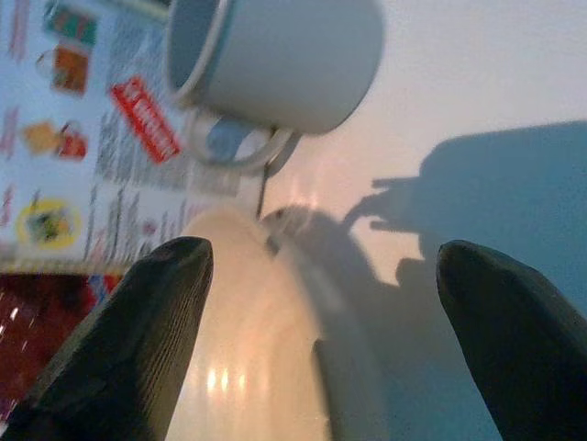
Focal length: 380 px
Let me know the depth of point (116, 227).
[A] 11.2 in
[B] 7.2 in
B
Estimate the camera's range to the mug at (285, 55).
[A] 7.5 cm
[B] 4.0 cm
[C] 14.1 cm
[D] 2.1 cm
C
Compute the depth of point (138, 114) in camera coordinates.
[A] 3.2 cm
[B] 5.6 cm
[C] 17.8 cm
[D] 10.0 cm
C
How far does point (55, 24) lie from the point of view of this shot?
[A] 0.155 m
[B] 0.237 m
A
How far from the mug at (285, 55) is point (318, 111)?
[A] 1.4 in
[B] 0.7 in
A
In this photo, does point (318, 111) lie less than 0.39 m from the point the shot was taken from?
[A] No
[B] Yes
B
